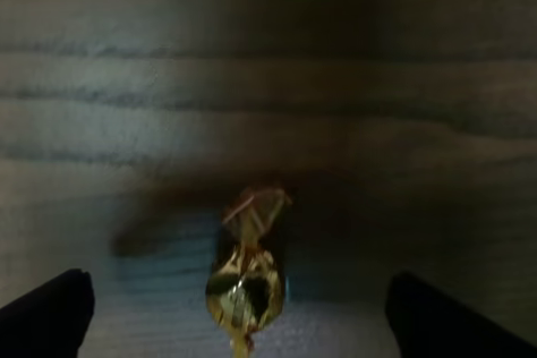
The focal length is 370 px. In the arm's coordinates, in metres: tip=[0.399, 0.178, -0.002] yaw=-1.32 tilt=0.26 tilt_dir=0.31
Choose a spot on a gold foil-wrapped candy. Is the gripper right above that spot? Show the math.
Gold foil-wrapped candy: at (244, 290)
Going straight down, the gripper lands at: (247, 271)
Error right in the image ≈ 0.000 m
Error up in the image ≈ -0.004 m
Image right, in the arm's axes = (cos(yaw), sin(yaw)) = (cos(-1.32), sin(-1.32)) = (0.248, -0.969)
Image up, in the arm's axes = (-sin(yaw), cos(yaw)) = (0.969, 0.248)
Move = error right × image right + error up × image up = 0.000 × (0.248, -0.969) + (-0.004) × (0.969, 0.248) = (-0.004, -0.001) m
Target = tip + move = (0.399, 0.178) + (-0.004, -0.001) = (0.395, 0.177) m
Distance to move = √((-0.004)² + (-0.001)²) = 0.004 m
Lined up (within 0.02 m)? 0.004 < 0.02, so yes
